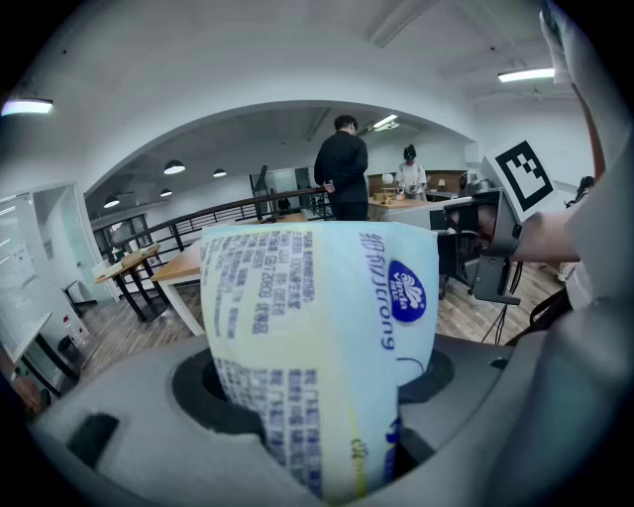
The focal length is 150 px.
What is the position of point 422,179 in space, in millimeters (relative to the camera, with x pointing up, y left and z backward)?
(1259, -1795, -2106)

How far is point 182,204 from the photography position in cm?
428.4

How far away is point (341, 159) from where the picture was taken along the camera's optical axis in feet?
3.906

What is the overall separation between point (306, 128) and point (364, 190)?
16.552 ft

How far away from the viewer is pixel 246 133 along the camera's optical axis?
3.801 m

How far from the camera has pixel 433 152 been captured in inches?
131.48

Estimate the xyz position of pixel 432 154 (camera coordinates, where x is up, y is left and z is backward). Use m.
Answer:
(3.000, -3.498, -3.405)

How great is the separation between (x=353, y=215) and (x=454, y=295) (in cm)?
137.0

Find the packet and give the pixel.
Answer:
(317, 338)

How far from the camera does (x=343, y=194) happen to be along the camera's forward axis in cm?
137.7

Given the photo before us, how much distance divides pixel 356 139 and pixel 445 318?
5.892ft

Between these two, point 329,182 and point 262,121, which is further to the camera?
point 262,121

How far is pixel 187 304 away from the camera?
1.493m

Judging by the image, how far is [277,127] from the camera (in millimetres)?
4005

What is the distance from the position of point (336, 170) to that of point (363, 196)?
36.3cm

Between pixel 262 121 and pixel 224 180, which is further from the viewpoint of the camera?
pixel 224 180

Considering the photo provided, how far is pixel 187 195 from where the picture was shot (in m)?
4.284
